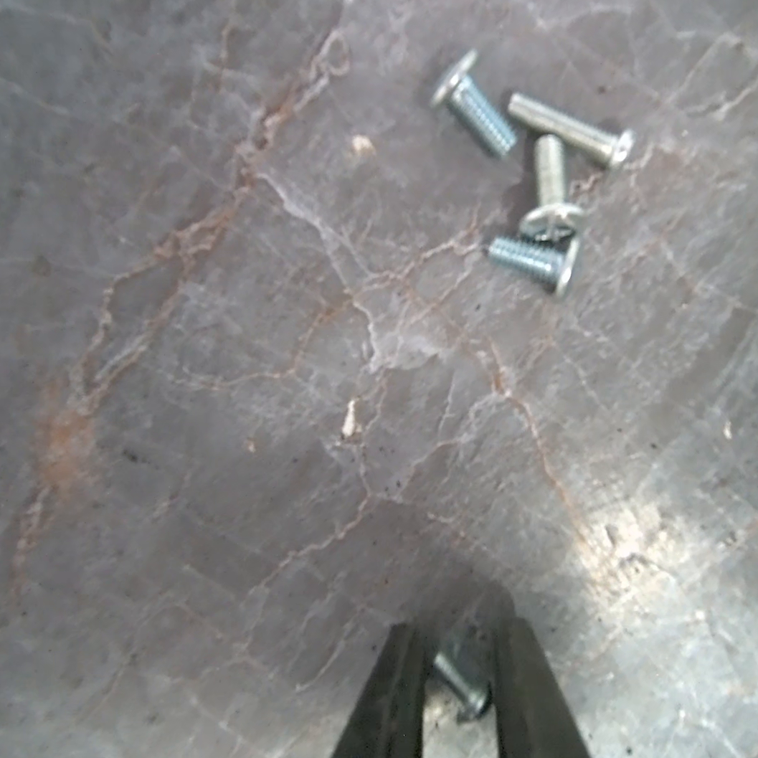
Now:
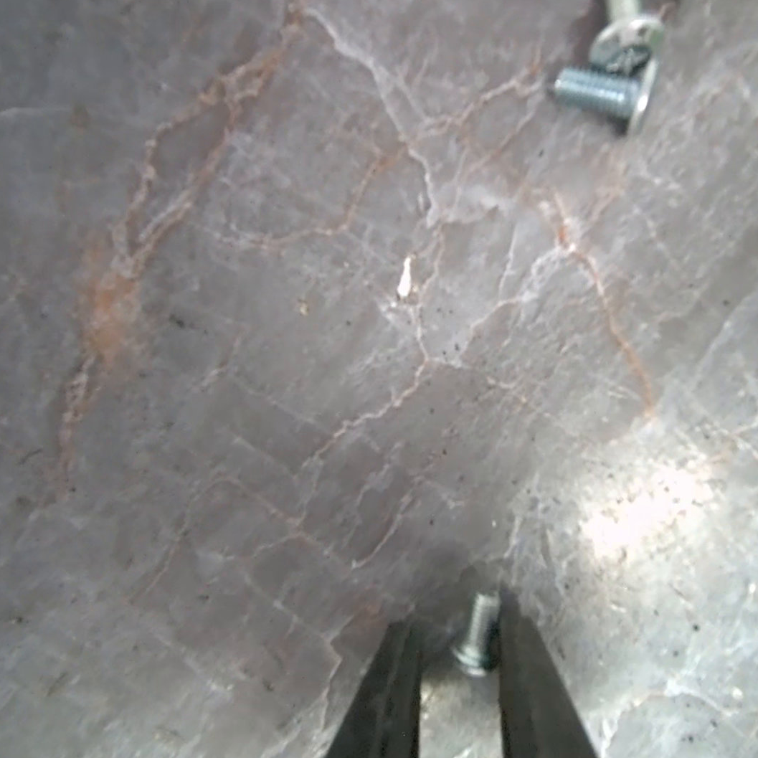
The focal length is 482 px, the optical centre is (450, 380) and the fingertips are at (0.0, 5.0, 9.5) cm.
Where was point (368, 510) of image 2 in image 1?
[312, 636]
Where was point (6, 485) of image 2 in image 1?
out of view
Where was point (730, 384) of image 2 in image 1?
[658, 521]
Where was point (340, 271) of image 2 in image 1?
[287, 412]
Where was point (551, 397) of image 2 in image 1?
[488, 531]
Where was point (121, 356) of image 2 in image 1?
[75, 487]
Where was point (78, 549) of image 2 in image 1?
[28, 670]
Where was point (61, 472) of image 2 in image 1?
[13, 596]
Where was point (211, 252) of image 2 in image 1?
[163, 392]
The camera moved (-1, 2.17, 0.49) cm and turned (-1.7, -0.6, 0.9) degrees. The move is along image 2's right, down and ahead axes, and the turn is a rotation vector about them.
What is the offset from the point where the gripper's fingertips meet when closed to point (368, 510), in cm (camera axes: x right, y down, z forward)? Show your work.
In image 1: (312, 636)
Lens distortion: small
Without the rotation = (312, 636) rotated by (1.7, 0.6, -0.9) degrees = (323, 619)
Parallax in y = 619 - 510 = 109 px
Pixels from centre = 619 - 380 = 239 px
Depth = (focal length * move down - pixels from centre * move ahead) / parallax = (482 * 2.17 - 239 * 0.49) / 109 = (1045.94 - 117.11) / 109 = 928.83 / 109 = 8.5 cm
Right of the camera = (x - centre x) * depth / focal length = (368 - 450) * 8.5 / 482 = -1.4 cm
Down from the camera = (y - centre y) * depth / focal length = (510 - 380) * 8.5 / 482 = 2.3 cm
From the fingertips = (right, down, depth) - fingertips = (-1.4, 2.3, 8.5) - (0.0, 5.0, 9.5) = (-1.4, -2.7, -1.0) cm
Is that point where the fingertips would close? no
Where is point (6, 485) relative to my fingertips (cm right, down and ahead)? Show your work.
In image 1: out of view, so can't triangulate
Estimated depth ≈ 9.2 cm
Right of the camera = (x - centre x) * depth / focal length = (6 - 450) * 9.2 / 482 = -8.5 cm
Down from the camera = (y - centre y) * depth / focal length = (485 - 380) * 9.2 / 482 = 2.0 cm
From the fingertips = (right, down, depth) - fingertips = (-8.5, 2.0, 9.2) - (0.0, 5.0, 9.5) = (-8.5, -3.0, -0.3) cm
Is that point where the fingertips would close? no
